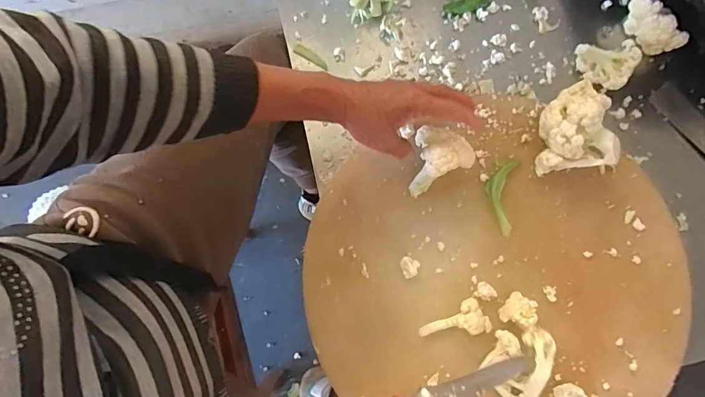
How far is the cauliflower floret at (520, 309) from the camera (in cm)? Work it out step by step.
Opposite edges: (497, 310), (537, 310)
True size ≈ 4.2 cm
Size in pixels = 537 − 497 = 40 px
Focal length ≈ 410 px
Depth = focal length × true size / size in pixels = 410 × 4.2 / 40 = 43.0 cm
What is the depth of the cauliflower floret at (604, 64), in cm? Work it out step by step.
Opposite edges: (575, 59), (642, 59)
True size ≈ 8.2 cm
Size in pixels = 642 − 575 = 67 px
Depth = focal length × true size / size in pixels = 410 × 8.2 / 67 = 50.2 cm
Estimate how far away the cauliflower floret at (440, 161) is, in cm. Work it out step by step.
Opposite edges: (423, 125), (423, 192)
True size ≈ 7.4 cm
Size in pixels = 192 − 125 = 67 px
Depth = focal length × true size / size in pixels = 410 × 7.4 / 67 = 45.3 cm
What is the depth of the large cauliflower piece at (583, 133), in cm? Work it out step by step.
Opposite edges: (581, 80), (581, 167)
True size ≈ 9.6 cm
Size in pixels = 167 − 80 = 87 px
Depth = focal length × true size / size in pixels = 410 × 9.6 / 87 = 45.2 cm
